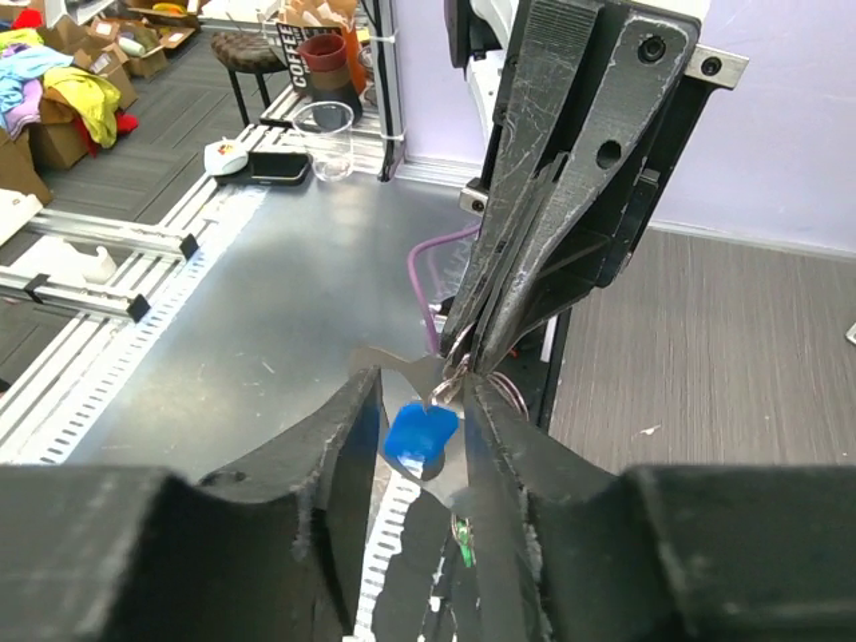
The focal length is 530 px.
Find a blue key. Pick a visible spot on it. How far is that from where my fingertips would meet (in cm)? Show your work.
Where the fingertips would meet: pixel (420, 383), depth: about 14.9 cm
Blue key: pixel (420, 431), depth: about 16.6 cm
Ahead = object depth - fingertip depth = 16.6 - 14.9 = 1.7 cm
Right of the fingertips: about 0.0 cm
Down from the fingertips: about 1.7 cm
Straight-line distance = sqrt(ahead^2 + right^2 + down^2) = sqrt(1.7^2 + 0.0^2 + 1.7^2) = 2.4 cm
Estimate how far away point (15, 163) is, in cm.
193.2
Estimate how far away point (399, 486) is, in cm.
51.1
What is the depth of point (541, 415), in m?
0.553
